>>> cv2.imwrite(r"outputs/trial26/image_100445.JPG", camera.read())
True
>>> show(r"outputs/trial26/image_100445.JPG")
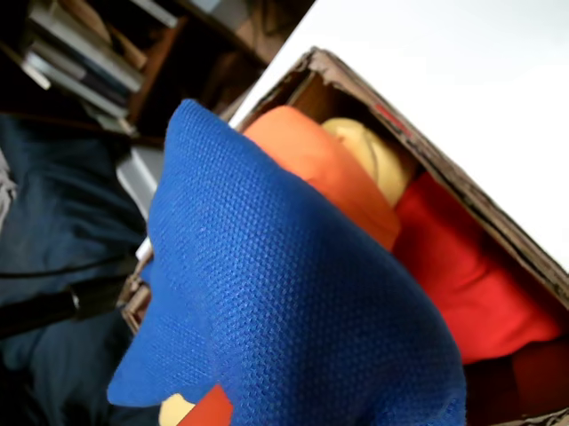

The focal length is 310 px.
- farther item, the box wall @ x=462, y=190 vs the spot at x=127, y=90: spot at x=127, y=90
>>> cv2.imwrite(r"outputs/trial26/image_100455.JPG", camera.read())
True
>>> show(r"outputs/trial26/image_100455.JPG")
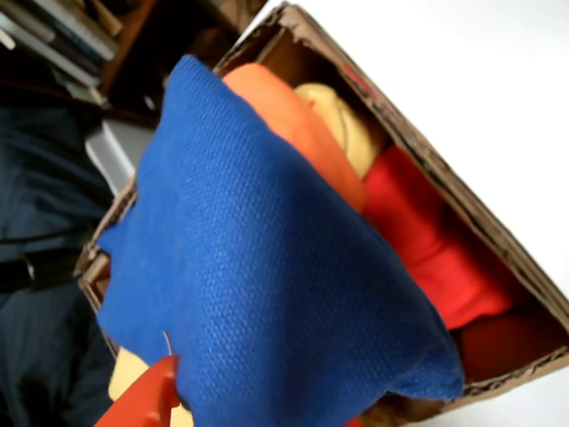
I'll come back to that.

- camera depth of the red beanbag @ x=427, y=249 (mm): 133
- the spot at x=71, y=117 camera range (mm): 681
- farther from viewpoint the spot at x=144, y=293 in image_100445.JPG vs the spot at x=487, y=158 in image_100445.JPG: spot at x=144, y=293 in image_100445.JPG
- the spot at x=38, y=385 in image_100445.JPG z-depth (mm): 403
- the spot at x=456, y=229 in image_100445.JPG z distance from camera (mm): 131
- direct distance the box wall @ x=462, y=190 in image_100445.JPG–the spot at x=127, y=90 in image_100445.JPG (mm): 730
